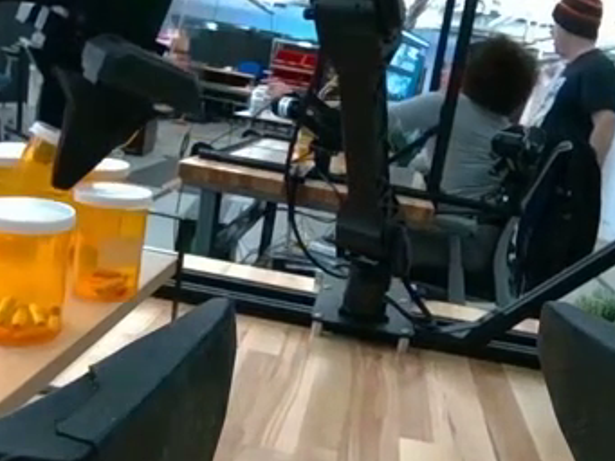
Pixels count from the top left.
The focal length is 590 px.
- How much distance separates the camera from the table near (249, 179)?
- 165.2 cm
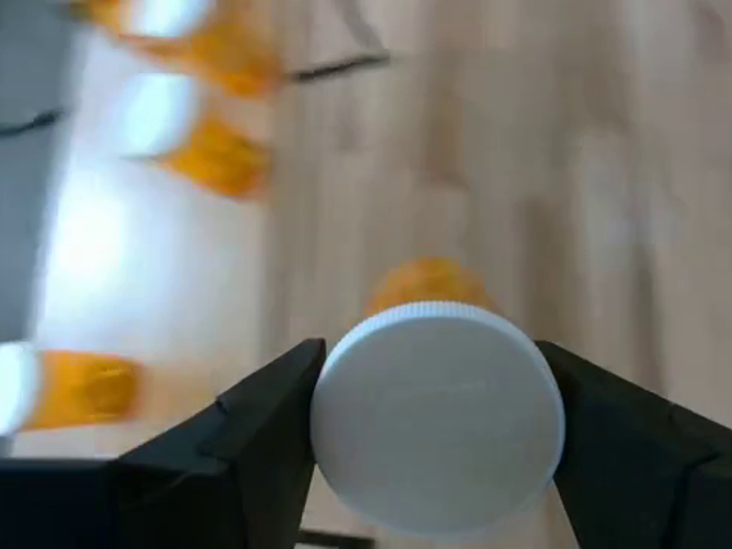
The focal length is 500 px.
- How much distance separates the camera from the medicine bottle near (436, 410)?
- 8.6 cm
